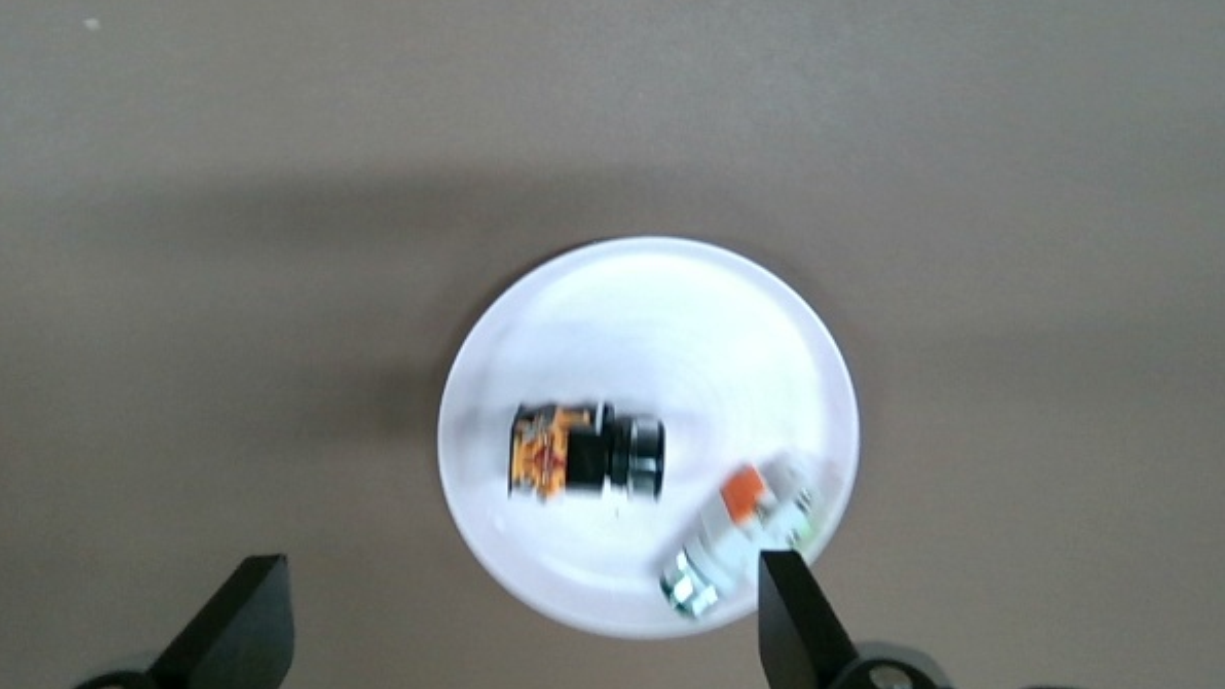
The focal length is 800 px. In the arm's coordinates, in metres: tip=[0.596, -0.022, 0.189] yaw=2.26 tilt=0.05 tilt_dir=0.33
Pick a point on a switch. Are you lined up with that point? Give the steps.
Switch: at (740, 531)
Spot straight below the gripper: (555, 338)
Offset right in the picture ≈ 0.079 m
Offset up in the picture ≈ -0.080 m
Picture right, in the arm's axes = (cos(yaw), sin(yaw)) = (cos(2.26), sin(2.26)) = (-0.636, 0.772)
Picture up, in the arm's axes = (-sin(yaw), cos(yaw)) = (-0.772, -0.636)
Move = offset right · picture right + offset up · picture up = 0.079 · (-0.636, 0.772) + (-0.080) · (-0.772, -0.636) = (0.012, 0.112) m
Target = tip + move = (0.596, -0.022) + (0.012, 0.112) = (0.608, 0.090) m
Length of the move = √(0.012² + 0.112²) = 0.113 m
Lined up (within 0.02 m)? 0.113 ≥ 0.02, so no
